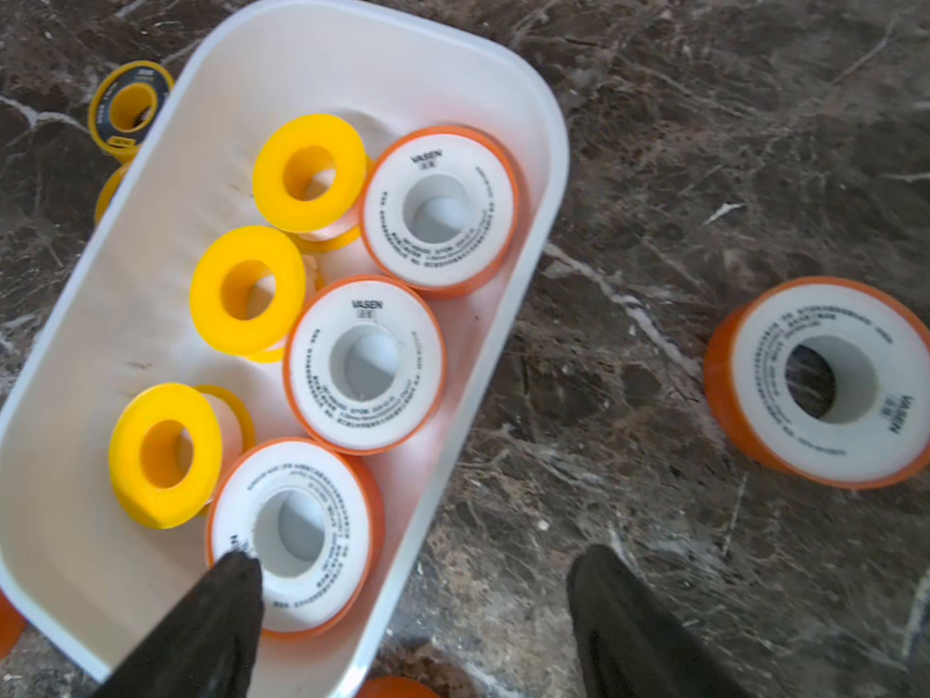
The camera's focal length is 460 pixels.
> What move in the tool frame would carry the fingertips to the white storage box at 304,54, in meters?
0.053 m to the left, 0.090 m up, 0.177 m forward
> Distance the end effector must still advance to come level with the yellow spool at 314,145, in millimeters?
169 mm
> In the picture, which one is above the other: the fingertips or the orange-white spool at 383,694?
The fingertips
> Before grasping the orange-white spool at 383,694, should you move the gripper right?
No
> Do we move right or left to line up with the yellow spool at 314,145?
Left
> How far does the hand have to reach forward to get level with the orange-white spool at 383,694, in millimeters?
37 mm
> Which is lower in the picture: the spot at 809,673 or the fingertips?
The spot at 809,673
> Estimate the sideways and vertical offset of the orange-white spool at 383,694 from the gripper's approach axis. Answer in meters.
0.014 m to the left, 0.121 m down
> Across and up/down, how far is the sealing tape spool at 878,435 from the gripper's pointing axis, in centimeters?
16.6 cm to the right, 2.5 cm down
